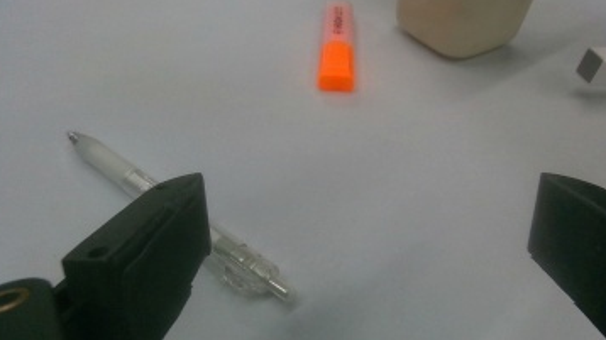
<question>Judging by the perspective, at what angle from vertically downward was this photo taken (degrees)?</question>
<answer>~43°</answer>
